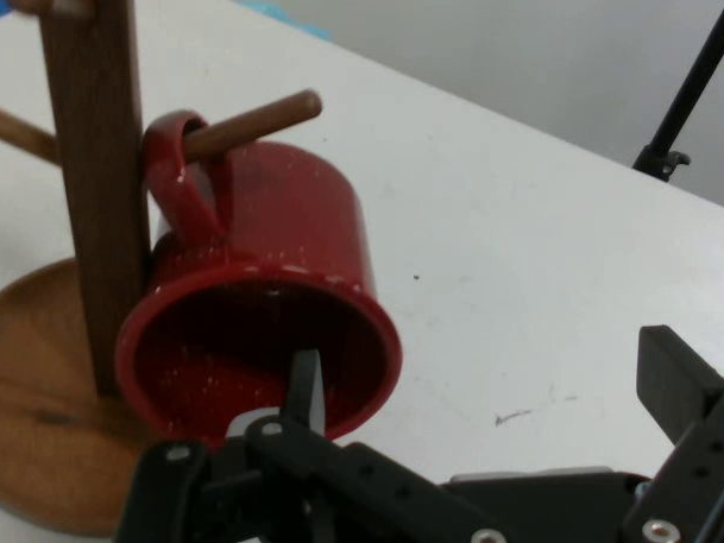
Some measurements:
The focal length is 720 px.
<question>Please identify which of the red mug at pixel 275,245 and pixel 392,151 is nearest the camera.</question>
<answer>The red mug at pixel 275,245</answer>
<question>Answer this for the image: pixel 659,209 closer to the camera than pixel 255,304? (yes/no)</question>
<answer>No</answer>
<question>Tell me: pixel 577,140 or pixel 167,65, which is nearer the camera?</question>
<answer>Pixel 167,65</answer>
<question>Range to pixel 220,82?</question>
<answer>Roughly 51.6 cm</answer>
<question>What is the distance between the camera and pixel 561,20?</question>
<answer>Roughly 87.0 cm</answer>
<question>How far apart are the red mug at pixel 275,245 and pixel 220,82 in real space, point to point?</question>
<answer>Roughly 31.6 cm</answer>
